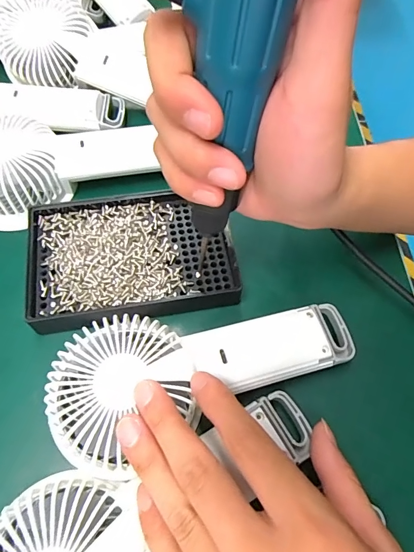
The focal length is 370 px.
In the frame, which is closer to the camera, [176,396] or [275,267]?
[176,396]

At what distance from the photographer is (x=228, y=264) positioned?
0.857ft

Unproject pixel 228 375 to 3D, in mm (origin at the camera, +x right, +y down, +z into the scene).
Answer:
(12, 56, 210)

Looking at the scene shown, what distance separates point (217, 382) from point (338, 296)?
0.124 metres

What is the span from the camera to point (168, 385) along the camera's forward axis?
0.645 feet

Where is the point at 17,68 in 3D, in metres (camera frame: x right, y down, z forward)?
(-0.158, -0.173, 0.312)

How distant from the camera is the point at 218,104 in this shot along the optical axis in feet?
0.471

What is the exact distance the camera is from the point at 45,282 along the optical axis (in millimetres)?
248

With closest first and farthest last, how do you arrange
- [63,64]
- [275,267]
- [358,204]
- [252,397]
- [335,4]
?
[335,4] → [358,204] → [252,397] → [275,267] → [63,64]

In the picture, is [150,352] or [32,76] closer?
[150,352]

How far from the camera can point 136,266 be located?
0.248 meters

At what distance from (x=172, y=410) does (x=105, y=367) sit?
47mm

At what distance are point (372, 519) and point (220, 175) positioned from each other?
16.8 cm

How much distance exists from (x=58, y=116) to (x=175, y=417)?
0.261m

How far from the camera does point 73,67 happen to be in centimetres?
31.5

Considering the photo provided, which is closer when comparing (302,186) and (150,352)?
(302,186)

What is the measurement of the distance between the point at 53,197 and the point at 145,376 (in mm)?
165

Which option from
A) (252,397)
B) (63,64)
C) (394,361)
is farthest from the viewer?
(63,64)

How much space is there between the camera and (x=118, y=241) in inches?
9.95

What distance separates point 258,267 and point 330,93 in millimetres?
151

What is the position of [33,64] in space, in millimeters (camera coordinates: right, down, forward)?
(-144, -176, 311)

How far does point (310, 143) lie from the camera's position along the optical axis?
14.7cm

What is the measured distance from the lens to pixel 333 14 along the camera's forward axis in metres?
0.120
